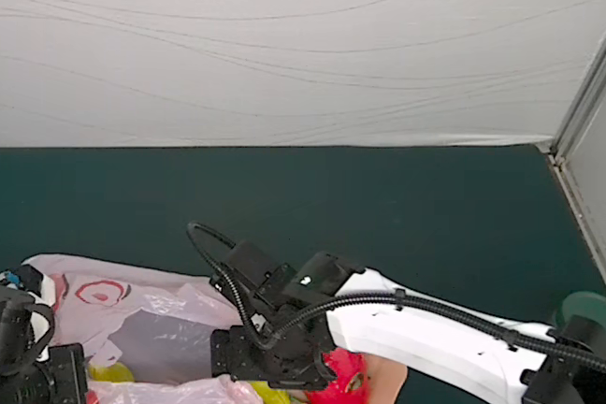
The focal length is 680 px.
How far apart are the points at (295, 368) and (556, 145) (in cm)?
81.9
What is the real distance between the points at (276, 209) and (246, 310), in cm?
49.3
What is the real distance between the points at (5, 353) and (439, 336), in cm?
34.7
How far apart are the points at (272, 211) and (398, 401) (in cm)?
40.5
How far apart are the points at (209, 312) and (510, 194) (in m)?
0.663
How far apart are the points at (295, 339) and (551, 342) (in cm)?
21.6
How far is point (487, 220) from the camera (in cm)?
115.6
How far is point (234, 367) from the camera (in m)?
0.770
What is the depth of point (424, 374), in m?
0.567
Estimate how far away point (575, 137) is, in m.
1.240
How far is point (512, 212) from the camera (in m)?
1.171
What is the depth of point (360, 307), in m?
0.583
